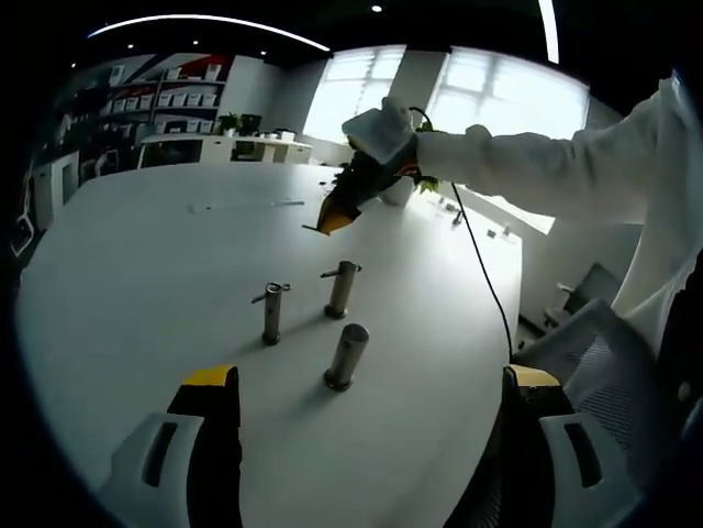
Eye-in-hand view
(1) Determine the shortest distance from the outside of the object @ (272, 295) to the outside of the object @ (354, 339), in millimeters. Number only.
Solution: 54
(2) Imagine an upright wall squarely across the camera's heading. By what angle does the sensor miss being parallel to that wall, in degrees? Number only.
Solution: 28
